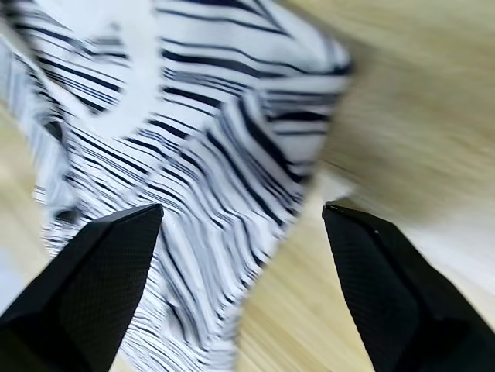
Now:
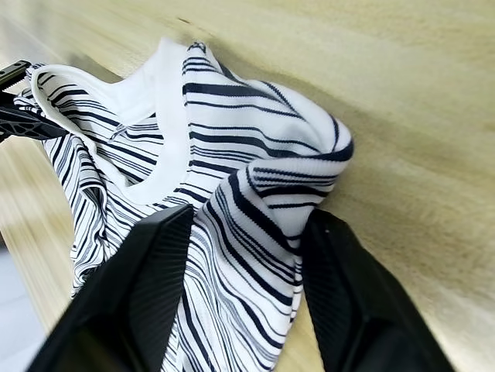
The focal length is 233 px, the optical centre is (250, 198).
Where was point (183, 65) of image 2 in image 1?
out of view
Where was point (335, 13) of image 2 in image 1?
out of view
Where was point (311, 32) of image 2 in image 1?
out of view
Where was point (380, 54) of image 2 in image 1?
out of view
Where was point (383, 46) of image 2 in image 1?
out of view
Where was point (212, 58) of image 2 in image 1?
out of view
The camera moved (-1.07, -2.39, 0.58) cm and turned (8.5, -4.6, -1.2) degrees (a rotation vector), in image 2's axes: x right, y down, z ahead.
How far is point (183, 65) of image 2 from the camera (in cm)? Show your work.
Match in image 1: out of view, so can't triangulate
Depth by eye ≈ 11.0 cm
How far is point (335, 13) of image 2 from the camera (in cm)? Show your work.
Match in image 1: out of view, so can't triangulate
Depth by eye ≈ 7.7 cm
